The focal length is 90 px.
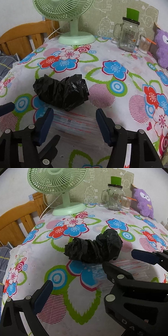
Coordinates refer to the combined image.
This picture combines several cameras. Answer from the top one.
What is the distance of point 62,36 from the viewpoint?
35.4cm

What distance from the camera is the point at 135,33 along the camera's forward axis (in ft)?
0.814

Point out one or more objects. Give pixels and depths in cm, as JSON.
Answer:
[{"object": "green fan", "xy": [72, 18], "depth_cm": 23.0}, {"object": "black bag", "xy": [61, 90], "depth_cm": 12.7}]

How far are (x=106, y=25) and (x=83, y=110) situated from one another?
0.442m

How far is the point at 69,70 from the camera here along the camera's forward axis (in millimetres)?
209

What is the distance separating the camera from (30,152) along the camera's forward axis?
0.039 metres

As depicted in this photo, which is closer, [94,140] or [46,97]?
[94,140]

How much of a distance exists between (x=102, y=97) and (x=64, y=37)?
316 millimetres

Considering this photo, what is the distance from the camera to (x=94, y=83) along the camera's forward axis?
0.182 metres

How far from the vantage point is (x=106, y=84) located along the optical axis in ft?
0.595

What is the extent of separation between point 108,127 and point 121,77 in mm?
153

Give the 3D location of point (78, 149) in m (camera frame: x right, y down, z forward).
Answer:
(-0.005, 0.093, 0.097)

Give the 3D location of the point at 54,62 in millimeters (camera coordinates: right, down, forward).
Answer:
(-85, -63, 234)

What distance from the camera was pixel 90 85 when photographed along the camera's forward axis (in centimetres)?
17.7

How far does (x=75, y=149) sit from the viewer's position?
0.096 meters

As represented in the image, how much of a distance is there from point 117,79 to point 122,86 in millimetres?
22

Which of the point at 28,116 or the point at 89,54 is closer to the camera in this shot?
the point at 28,116

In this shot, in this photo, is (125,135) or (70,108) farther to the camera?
(70,108)
